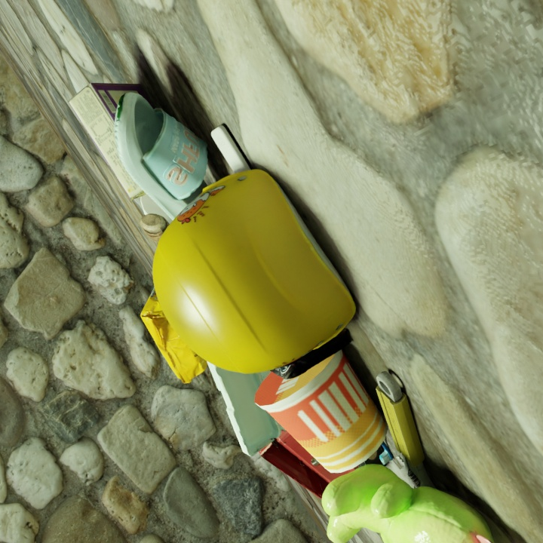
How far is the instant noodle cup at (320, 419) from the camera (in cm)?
83.8
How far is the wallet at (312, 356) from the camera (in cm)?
81.7
